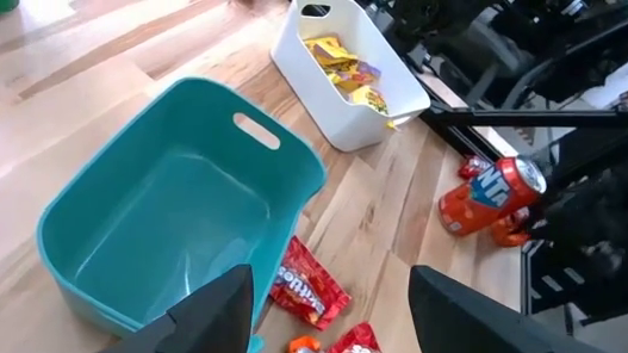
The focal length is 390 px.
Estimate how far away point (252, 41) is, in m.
0.514
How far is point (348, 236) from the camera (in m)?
0.430
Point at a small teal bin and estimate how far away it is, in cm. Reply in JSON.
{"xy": [176, 209], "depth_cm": 33.2}
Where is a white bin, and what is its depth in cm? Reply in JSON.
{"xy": [352, 124], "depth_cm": 45.6}
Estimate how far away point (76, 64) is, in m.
0.354
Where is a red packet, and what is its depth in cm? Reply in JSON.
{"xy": [306, 292], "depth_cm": 34.5}
